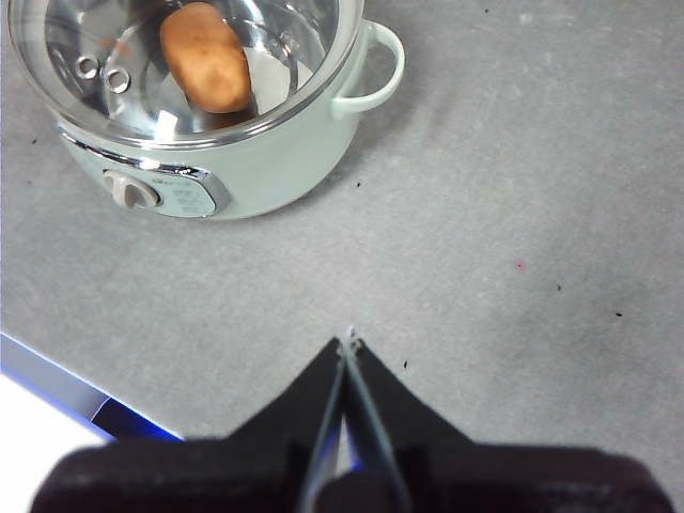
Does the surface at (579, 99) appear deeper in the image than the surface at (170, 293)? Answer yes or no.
yes

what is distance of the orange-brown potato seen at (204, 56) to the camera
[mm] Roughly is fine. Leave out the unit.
345

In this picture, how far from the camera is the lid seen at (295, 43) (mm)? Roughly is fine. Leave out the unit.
418

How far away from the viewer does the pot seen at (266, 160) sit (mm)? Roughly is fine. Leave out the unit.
335

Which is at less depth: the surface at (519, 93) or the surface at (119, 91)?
surface at (119, 91)

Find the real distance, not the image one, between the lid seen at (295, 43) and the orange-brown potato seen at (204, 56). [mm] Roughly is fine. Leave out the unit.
101

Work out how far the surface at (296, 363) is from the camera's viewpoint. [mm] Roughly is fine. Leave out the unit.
395

